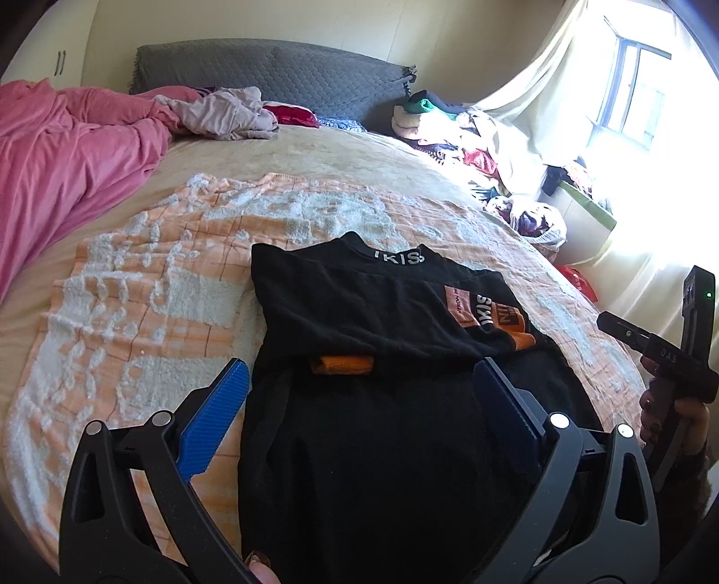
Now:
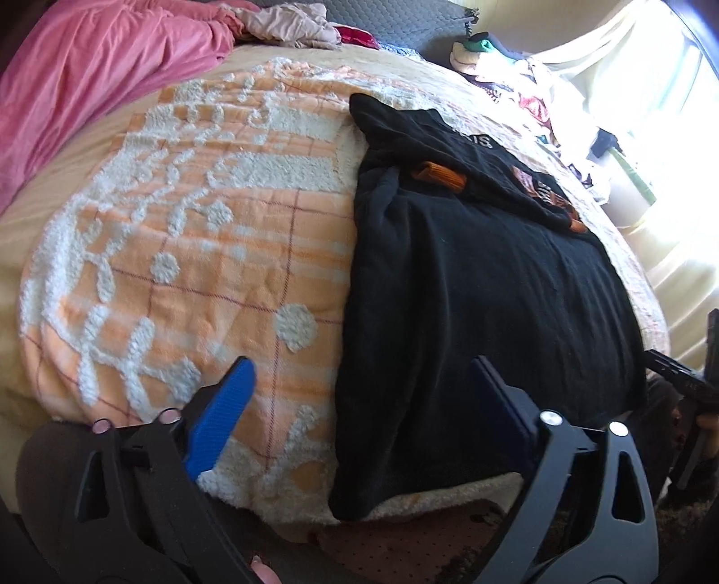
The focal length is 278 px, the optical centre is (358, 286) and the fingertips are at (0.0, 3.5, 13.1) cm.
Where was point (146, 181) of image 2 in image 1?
[71, 388]
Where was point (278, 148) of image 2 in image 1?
[175, 348]
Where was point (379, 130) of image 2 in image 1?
[274, 314]
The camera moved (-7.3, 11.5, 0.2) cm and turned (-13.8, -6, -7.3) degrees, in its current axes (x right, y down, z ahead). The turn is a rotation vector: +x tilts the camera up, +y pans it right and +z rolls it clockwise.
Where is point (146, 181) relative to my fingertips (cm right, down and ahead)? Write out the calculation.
Match in image 1: (71, 388)
Lens distortion: too large to triangulate
Depth by eye ~ 17.2 cm
Right of the camera ~ -18.1 cm
Down from the camera ~ -9.0 cm
From the fingertips = (right, down, depth) - fingertips = (-18.1, -9.0, 17.2) - (0.0, 3.5, 13.1) = (-18.1, -12.5, 4.1) cm
Between the fingers? no
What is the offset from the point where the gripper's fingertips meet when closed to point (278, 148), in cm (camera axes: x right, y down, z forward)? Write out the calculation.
Match in image 1: (175, 348)
Lens distortion: too large to triangulate
Depth by eye ~ 23.4 cm
Right of the camera ~ -7.7 cm
Down from the camera ~ -13.2 cm
From the fingertips = (right, down, depth) - fingertips = (-7.7, -13.2, 23.4) - (0.0, 3.5, 13.1) = (-7.7, -16.7, 10.3) cm
Between the fingers? no
